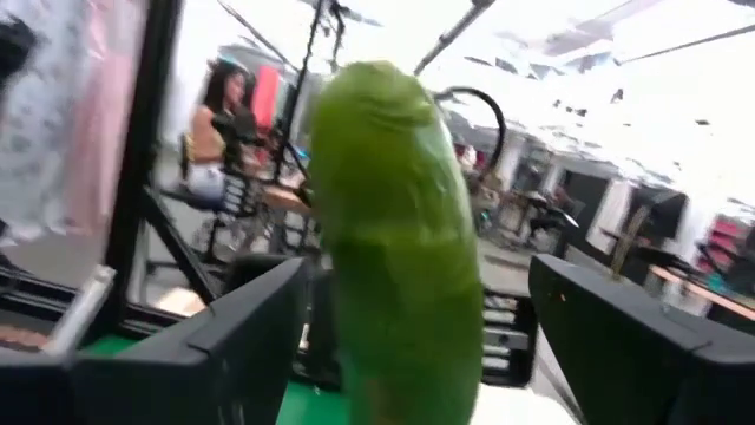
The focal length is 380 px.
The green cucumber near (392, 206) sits 3.0 centimeters from the gripper's fingertips.
